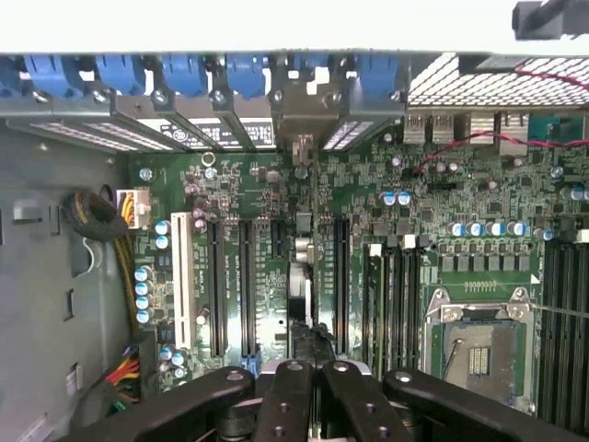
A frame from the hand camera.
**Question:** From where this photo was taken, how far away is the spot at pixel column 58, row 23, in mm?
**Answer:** Maybe 82 mm.

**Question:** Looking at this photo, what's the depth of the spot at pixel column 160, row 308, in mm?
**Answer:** Estimated at 235 mm.

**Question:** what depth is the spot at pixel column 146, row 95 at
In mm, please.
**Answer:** About 125 mm.

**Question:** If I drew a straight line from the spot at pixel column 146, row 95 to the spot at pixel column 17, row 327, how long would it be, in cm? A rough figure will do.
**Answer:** Roughly 11 cm.

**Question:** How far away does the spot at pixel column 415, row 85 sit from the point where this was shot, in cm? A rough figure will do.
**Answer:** Roughly 16 cm from the viewpoint.

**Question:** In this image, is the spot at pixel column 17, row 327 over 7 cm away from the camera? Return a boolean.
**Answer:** true

